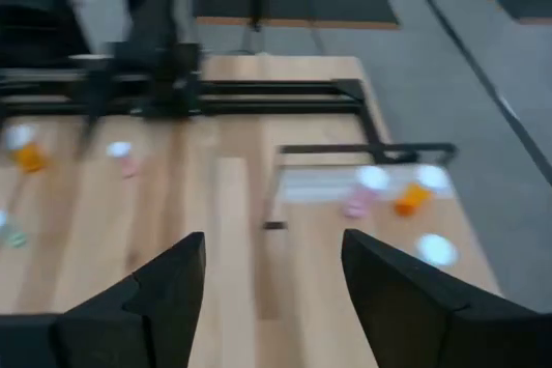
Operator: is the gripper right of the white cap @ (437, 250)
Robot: nope
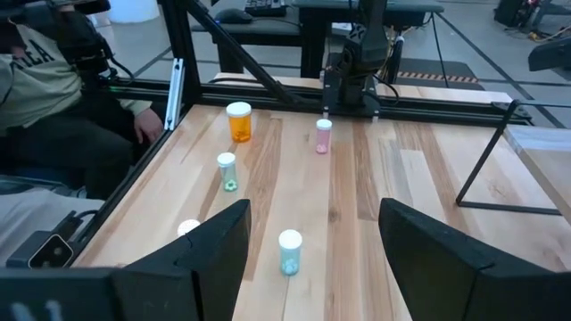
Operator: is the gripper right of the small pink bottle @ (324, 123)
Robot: nope
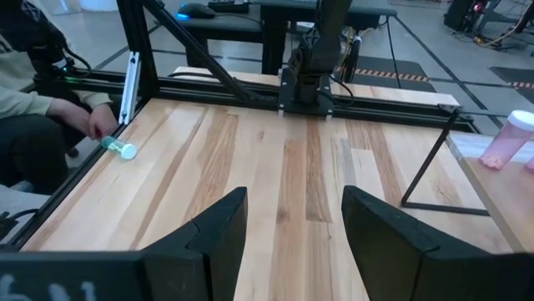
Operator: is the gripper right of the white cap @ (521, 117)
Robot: nope
